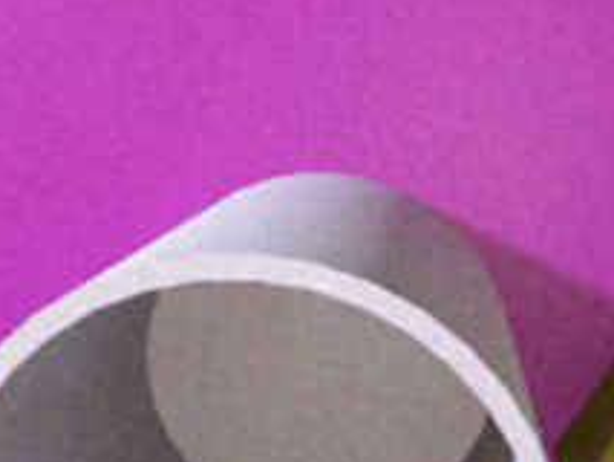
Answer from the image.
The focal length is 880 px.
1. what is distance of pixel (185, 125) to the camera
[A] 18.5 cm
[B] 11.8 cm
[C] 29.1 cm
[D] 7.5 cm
[A] 18.5 cm
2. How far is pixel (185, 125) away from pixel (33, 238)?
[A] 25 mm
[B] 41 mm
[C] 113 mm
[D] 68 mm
[B] 41 mm
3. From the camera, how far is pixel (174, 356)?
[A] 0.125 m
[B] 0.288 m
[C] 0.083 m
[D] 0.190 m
[D] 0.190 m
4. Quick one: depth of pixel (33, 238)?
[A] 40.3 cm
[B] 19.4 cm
[B] 19.4 cm
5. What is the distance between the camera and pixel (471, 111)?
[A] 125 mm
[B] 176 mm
[B] 176 mm
